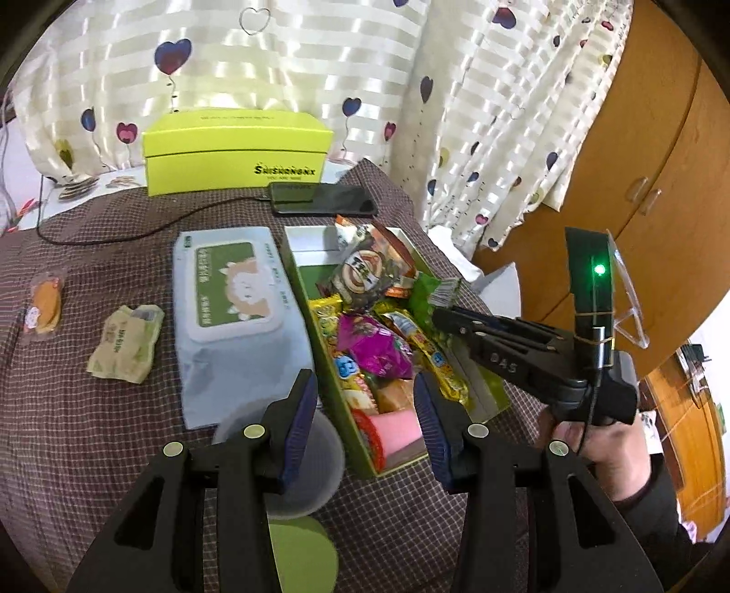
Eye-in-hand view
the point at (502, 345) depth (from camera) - 15cm
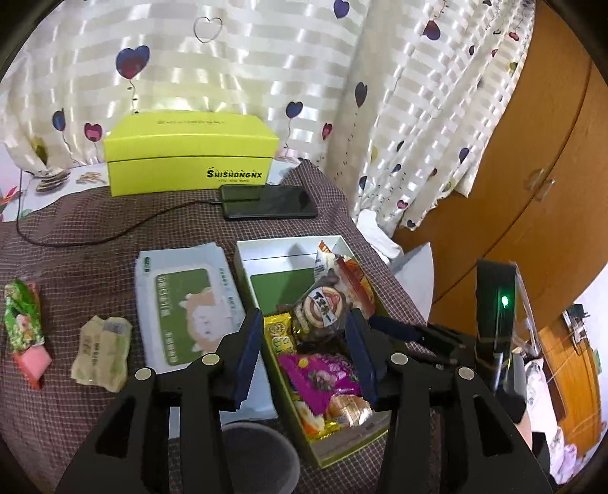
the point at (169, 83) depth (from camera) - 28cm
